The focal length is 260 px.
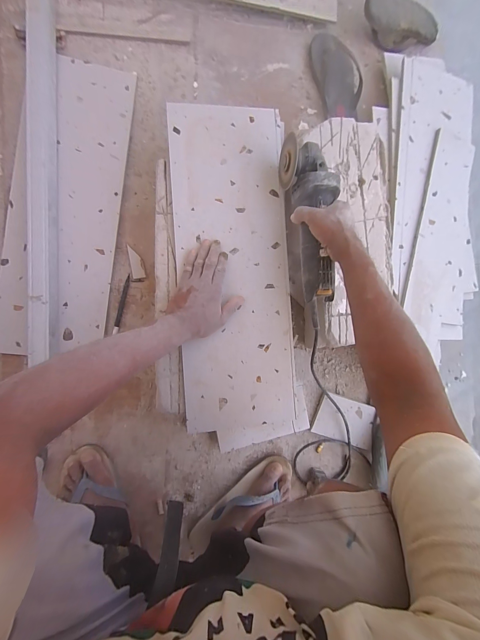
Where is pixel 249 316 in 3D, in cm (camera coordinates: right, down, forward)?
(1.7, -0.7, 48.3)

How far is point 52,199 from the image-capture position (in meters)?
0.49

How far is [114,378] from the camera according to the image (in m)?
0.30

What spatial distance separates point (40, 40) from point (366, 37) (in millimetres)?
716

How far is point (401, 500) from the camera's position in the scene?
23.3 cm

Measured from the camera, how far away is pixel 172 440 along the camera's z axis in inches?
22.25

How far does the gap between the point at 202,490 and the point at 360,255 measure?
0.57 m

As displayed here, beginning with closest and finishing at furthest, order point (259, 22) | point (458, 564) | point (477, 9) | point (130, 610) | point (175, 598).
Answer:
point (458, 564)
point (175, 598)
point (130, 610)
point (259, 22)
point (477, 9)

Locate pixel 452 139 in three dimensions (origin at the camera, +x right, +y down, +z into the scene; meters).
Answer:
(0.490, -0.416, 0.607)

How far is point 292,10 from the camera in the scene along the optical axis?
23.86 inches

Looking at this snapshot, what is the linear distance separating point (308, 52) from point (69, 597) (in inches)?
38.30

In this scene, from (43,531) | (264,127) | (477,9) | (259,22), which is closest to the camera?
(43,531)

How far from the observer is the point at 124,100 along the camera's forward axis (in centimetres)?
53.1

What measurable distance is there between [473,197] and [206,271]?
78.9cm

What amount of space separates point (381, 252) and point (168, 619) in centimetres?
62.3

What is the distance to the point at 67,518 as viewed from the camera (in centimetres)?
25.3

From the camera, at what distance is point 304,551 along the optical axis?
241 millimetres

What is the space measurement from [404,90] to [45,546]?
37.63 inches

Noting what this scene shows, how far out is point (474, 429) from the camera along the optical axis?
0.70 meters

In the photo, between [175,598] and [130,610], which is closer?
[175,598]

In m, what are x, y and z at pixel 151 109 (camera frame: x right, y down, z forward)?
(-0.184, -0.440, 0.549)

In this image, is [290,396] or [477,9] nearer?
[290,396]
